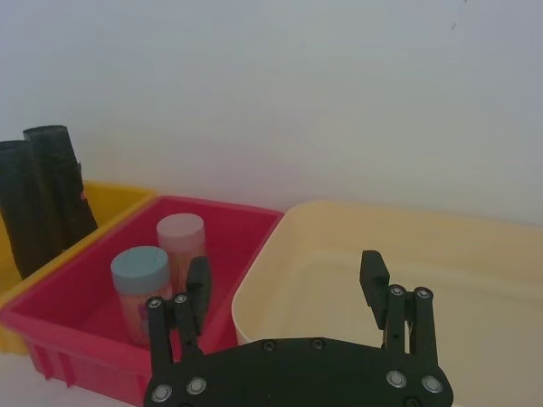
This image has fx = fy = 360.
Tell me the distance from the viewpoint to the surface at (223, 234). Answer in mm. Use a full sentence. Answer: Measured from the camera, the surface at (223, 234) is 463 millimetres away.
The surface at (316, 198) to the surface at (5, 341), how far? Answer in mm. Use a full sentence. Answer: Measured in 3D, the distance from the surface at (316, 198) to the surface at (5, 341) is 372 millimetres.
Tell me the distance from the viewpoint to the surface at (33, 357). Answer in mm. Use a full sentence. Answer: Looking through the camera, the surface at (33, 357) is about 296 millimetres away.
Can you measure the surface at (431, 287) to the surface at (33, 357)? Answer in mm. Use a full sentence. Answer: The distance from the surface at (431, 287) to the surface at (33, 357) is 409 millimetres.
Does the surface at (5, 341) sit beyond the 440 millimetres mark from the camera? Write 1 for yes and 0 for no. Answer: 0
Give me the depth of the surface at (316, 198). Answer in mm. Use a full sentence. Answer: Relative to the camera, the surface at (316, 198) sits at a depth of 488 millimetres.
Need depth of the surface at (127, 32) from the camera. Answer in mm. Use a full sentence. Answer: From the viewpoint of this photo, the surface at (127, 32) is 456 millimetres away.
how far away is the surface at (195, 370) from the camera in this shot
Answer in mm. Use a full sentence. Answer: The camera sees the surface at (195, 370) at a depth of 110 millimetres.
